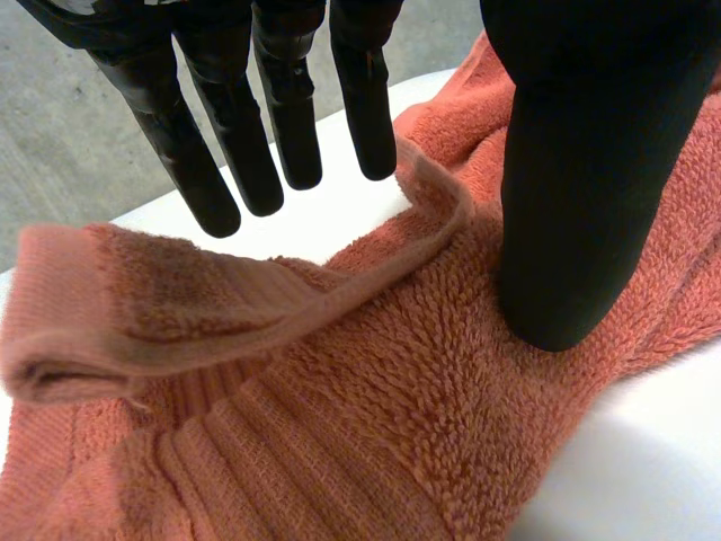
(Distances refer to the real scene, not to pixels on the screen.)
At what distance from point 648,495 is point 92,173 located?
63.1 centimetres

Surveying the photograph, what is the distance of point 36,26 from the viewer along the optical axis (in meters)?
0.498

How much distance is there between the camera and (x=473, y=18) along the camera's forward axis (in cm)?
95.4

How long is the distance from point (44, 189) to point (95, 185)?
0.054 metres

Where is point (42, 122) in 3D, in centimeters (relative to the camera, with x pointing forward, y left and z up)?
(51.4, 37.5, 17.9)

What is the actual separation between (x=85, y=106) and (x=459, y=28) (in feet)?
2.439

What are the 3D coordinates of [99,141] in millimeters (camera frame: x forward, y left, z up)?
(555, 331, 168)

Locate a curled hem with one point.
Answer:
[170, 306]

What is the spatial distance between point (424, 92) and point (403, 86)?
0.401 feet

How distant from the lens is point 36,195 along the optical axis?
1.715 ft

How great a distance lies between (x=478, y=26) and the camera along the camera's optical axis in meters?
0.968

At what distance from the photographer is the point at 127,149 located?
57.7cm

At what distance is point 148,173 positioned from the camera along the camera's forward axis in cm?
59.7

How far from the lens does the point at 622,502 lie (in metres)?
0.159

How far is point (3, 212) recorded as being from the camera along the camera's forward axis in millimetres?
507
